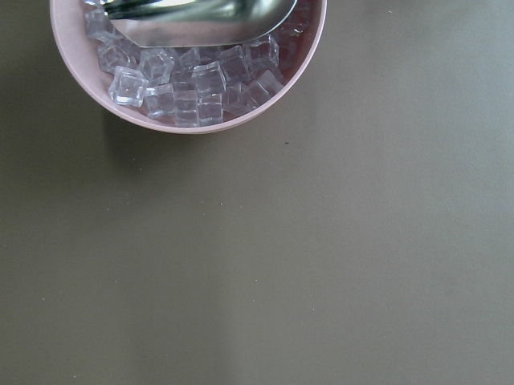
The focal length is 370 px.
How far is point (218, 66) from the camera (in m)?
0.299
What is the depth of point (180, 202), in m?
0.350
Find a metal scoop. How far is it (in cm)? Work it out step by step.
Pixel: (152, 23)
Opposite edges: (113, 23), (280, 23)
Apparent size = 280 - 113 = 167 px
Real size: about 12.6 cm
Depth = focal length * real size / apparent size = 370 * 12.6 / 167 = 27.9 cm
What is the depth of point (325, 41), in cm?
35.7
